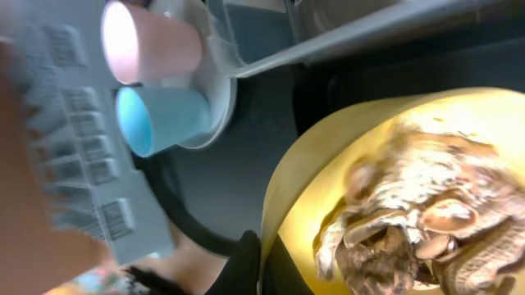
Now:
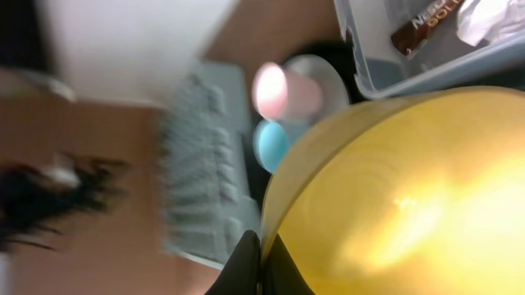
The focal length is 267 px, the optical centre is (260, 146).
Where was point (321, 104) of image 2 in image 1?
[202, 60]
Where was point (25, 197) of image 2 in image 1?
out of view
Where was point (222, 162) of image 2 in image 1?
[93, 129]
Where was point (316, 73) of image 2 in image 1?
[190, 12]
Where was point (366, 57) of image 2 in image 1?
[228, 6]
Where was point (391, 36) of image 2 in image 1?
out of view
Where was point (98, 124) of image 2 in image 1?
out of view
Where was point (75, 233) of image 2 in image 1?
out of view
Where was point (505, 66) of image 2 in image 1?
[408, 37]
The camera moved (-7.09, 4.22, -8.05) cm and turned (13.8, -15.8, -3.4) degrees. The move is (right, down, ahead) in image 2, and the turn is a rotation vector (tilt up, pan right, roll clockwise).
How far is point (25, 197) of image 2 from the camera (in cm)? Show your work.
In image 1: out of view, so can't triangulate
Estimated depth ≈ 48.9 cm
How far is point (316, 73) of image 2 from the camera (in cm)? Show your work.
In image 1: (190, 12)
Lens distortion: small
Corrected for the turn = (190, 12) rotated by (-13.8, 15.8, 3.4) degrees = (273, 86)
Shift in x = 273 - 316 = -43 px
Pixels from centre = 273 - 260 = 13 px
Depth = (focal length · move right - pixels from centre · move ahead) / shift = (267 · (-7.09) - 13 · (-8.05)) / (-43) = (-1893.03 - (-104.65)) / (-43) = -1788.38 / (-43) = 41.6 cm
